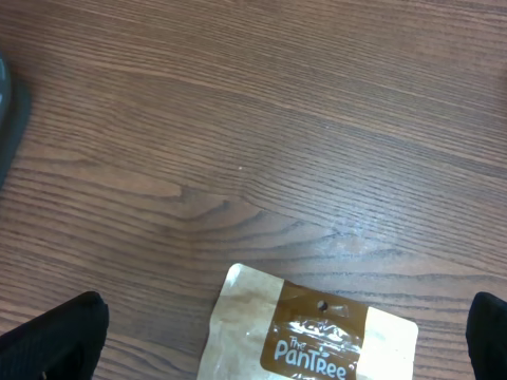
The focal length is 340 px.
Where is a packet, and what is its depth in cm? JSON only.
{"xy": [292, 333], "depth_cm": 24.9}
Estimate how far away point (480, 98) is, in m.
0.302
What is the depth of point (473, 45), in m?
0.309
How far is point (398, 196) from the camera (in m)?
0.286
